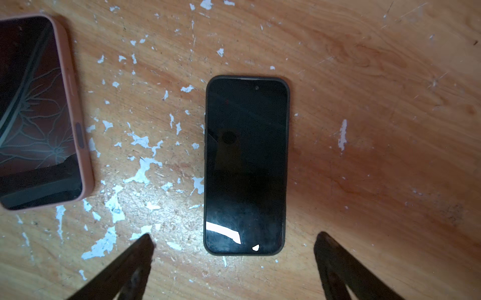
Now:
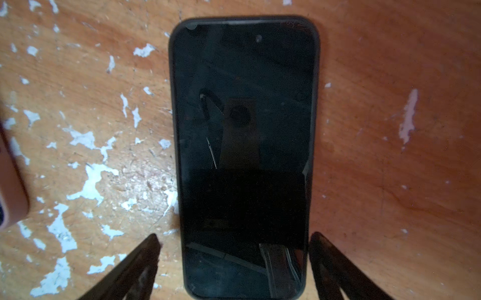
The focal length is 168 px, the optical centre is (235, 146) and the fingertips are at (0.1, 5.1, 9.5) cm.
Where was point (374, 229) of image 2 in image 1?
[327, 206]
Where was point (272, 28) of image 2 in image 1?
[264, 82]
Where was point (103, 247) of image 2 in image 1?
[144, 218]
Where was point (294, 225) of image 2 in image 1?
[277, 206]
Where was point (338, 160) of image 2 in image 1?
[304, 159]
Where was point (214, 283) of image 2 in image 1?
[224, 242]
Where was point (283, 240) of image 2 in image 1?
[269, 217]
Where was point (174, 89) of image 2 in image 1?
[208, 115]
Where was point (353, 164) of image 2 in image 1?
[313, 163]
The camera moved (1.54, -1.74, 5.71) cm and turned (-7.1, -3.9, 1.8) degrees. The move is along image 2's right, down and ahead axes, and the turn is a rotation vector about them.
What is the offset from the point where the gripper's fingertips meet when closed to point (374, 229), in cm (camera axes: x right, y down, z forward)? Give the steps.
In image 1: (327, 206)
Lens distortion: small
Corrected for the turn = (327, 206) rotated by (7.1, 3.9, -1.8) degrees = (340, 182)
Shift in y = 182 - 229 = -47 px
Pixels from centre = 182 - 146 = 36 px
Depth = (focal length * move down - pixels from centre * move ahead) / shift = (168 * (-1.74) - 36 * 5.71) / (-47) = (-292.32 - 205.56) / (-47) = -497.88 / (-47) = 10.6 cm
Right of the camera ~ 8.8 cm
Down from the camera ~ 4.9 cm
Offset = (right, down, depth) - fingertips = (8.8, 4.9, 10.6) - (0.1, 5.1, 9.5) = (8.7, -0.2, 1.1) cm
Would closing now pinch that exact spot? no
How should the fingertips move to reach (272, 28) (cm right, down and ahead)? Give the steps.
In image 1: (264, 82)
Lens distortion: small
Corrected for the turn = (264, 82) rotated by (7.1, 3.9, -1.8) degrees = (275, 55)
Shift in y = 55 - 28 = 27 px
Pixels from centre = 55 - 146 = -91 px
Depth = (focal length * move down - pixels from centre * move ahead) / shift = (168 * (-1.74) - (-91) * 5.71) / 27 = (-292.32 - (-519.61)) / 27 = 227.29 / 27 = 8.4 cm
Right of the camera ~ 1.9 cm
Down from the camera ~ -5.5 cm
Offset = (right, down, depth) - fingertips = (1.9, -5.5, 8.4) - (0.1, 5.1, 9.5) = (1.8, -10.6, -1.1) cm
Would closing now pinch that exact spot? no
